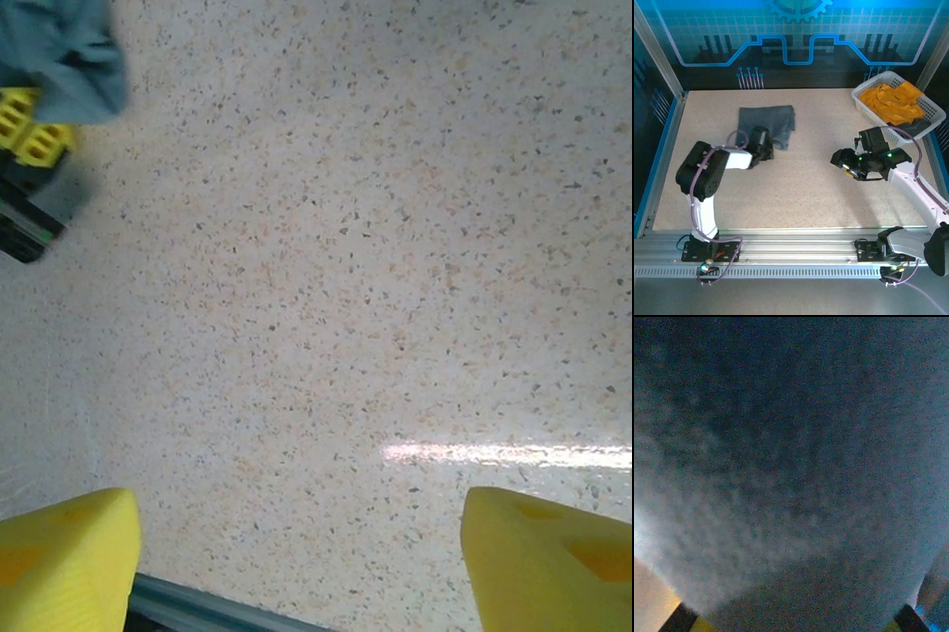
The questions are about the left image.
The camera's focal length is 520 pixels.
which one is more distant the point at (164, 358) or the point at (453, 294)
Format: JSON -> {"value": "point at (164, 358)"}
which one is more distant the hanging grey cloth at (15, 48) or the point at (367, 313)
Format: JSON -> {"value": "hanging grey cloth at (15, 48)"}
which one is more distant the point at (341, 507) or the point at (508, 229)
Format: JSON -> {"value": "point at (341, 507)"}
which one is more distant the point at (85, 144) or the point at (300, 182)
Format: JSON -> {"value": "point at (85, 144)"}
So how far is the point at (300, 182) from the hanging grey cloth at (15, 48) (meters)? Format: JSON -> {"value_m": 0.210}
